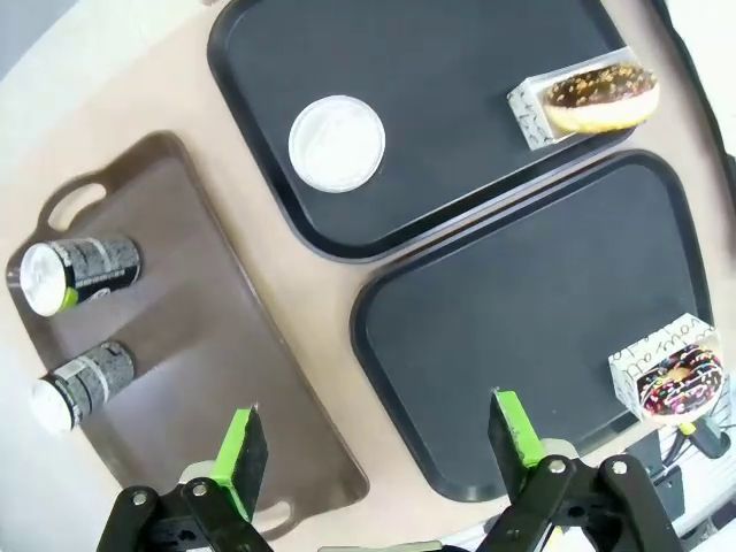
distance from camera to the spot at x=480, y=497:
396 mm
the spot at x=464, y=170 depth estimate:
321 mm
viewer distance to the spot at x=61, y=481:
424 mm
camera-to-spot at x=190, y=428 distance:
384 mm
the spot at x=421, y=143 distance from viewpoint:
316 mm
